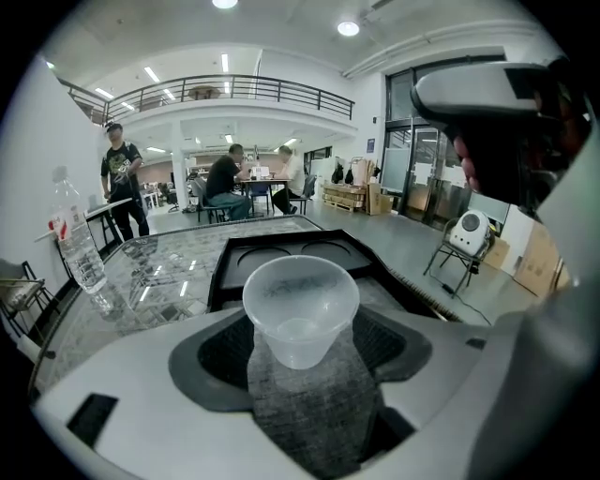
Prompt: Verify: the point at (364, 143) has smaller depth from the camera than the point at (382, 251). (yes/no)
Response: No

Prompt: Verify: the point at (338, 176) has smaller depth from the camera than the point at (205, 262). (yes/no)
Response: No

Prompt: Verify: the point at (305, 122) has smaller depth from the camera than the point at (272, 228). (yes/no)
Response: No

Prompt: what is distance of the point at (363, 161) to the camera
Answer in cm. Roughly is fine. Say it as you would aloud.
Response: Three hundred fifty-eight centimetres

